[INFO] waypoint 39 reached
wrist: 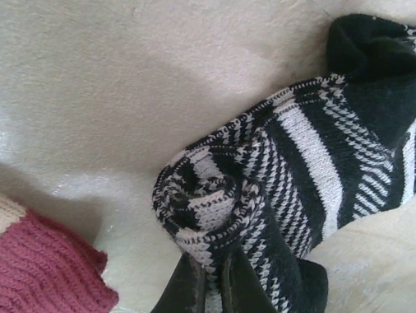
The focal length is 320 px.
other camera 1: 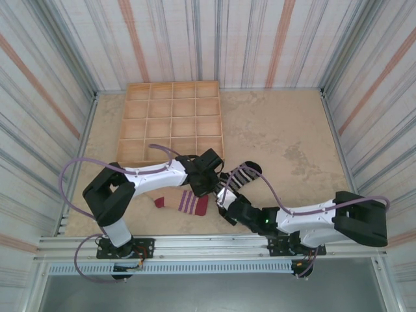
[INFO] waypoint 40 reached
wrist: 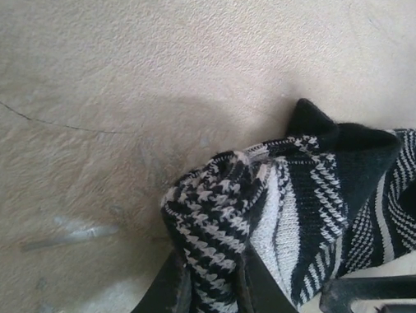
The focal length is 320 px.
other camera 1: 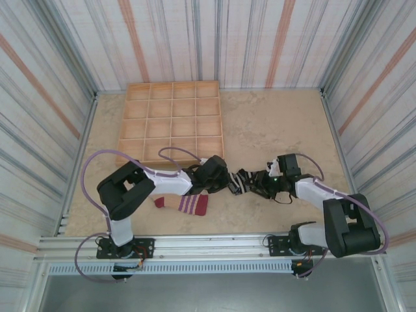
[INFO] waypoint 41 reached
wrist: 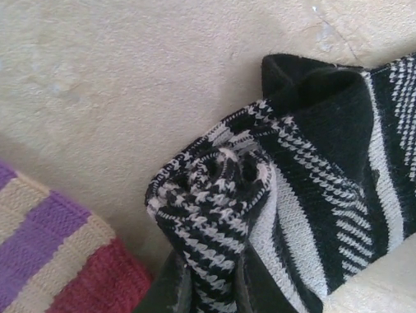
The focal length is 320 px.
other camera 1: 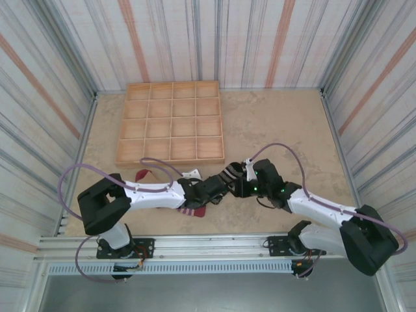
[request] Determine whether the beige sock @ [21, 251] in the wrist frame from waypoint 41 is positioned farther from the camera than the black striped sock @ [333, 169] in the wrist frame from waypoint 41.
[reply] Nope.
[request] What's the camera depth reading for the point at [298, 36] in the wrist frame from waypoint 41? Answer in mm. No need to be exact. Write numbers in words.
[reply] One hundred twenty-one millimetres.
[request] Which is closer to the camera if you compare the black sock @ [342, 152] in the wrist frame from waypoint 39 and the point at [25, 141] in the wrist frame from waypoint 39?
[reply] The point at [25, 141] in the wrist frame from waypoint 39.
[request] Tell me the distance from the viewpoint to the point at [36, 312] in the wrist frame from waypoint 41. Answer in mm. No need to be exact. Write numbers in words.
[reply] Eighty-nine millimetres.
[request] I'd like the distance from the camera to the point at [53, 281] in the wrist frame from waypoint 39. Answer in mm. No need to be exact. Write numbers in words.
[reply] Ninety-nine millimetres.
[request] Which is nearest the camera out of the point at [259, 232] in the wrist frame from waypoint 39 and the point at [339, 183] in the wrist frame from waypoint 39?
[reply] The point at [259, 232] in the wrist frame from waypoint 39.
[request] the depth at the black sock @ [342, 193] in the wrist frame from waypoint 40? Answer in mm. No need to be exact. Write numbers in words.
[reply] One hundred fourteen millimetres.
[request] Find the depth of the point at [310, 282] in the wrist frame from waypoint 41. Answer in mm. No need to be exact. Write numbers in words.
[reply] One hundred twenty-five millimetres.
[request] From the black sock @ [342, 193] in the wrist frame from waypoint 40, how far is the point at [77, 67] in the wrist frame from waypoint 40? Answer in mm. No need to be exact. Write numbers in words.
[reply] Ninety-four millimetres.
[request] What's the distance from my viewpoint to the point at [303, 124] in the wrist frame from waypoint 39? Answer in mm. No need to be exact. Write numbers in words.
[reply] One hundred eleven millimetres.
